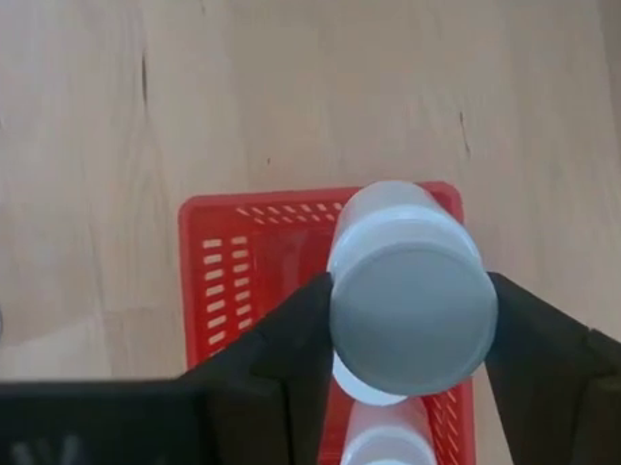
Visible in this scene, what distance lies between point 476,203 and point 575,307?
0.075m

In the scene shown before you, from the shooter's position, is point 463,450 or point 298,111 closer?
point 463,450

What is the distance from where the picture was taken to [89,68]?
0.251m

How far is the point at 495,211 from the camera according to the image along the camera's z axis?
0.218m

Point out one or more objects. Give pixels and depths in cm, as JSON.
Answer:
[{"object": "white pill bottle", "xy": [409, 304], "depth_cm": 8.3}]

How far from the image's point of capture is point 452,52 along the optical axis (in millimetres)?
215

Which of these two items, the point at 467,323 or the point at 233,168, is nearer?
the point at 467,323

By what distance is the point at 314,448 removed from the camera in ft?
0.278

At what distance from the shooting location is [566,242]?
0.216m

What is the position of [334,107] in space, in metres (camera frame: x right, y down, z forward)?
(0.013, -0.065, 0.228)

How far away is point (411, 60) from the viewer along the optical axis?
21.9cm

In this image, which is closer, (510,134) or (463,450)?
(463,450)

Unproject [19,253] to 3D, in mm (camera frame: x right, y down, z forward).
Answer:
(-164, 12, 266)

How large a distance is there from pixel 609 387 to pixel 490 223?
17.9 centimetres

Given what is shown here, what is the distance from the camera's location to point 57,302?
10.33 inches

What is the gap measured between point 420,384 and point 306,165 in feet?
0.538

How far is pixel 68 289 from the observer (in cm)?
26.1

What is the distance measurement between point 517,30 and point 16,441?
246 mm
